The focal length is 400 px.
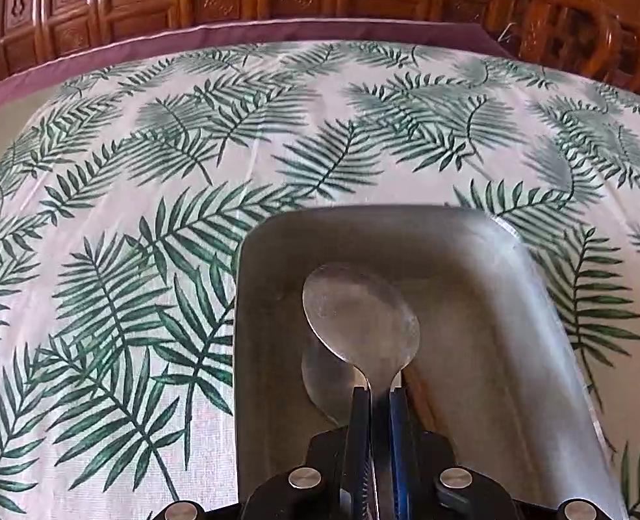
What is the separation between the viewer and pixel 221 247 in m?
0.233

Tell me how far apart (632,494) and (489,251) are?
0.148m

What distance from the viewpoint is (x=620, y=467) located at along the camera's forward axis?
0.449 feet

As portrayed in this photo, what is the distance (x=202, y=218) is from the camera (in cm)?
25.1

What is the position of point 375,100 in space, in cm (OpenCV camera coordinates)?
(4.9, -15.5, 36.3)

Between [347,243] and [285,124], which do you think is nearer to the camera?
[347,243]

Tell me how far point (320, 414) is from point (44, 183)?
30.9 cm

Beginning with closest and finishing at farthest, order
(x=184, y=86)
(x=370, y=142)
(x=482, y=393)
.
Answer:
(x=482, y=393)
(x=370, y=142)
(x=184, y=86)

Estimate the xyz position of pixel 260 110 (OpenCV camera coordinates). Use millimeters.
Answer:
(-57, -136, 346)

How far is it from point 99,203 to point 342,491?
10.75 inches

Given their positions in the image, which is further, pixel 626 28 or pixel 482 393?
pixel 626 28

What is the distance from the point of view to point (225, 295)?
21.0 centimetres

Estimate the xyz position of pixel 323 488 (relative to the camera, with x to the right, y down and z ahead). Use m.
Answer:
(0.000, 0.048, 0.075)

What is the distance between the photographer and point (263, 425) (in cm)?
15.5

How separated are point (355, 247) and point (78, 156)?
28.9cm

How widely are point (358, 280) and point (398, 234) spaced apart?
2.00 inches

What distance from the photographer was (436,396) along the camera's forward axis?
6.65 inches

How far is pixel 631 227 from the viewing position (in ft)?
0.842

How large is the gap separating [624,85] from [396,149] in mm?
711

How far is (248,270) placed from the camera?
15.8 cm

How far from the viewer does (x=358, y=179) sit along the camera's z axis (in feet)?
0.906

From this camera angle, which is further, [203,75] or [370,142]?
[203,75]

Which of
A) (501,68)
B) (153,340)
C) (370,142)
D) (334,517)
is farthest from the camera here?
(501,68)
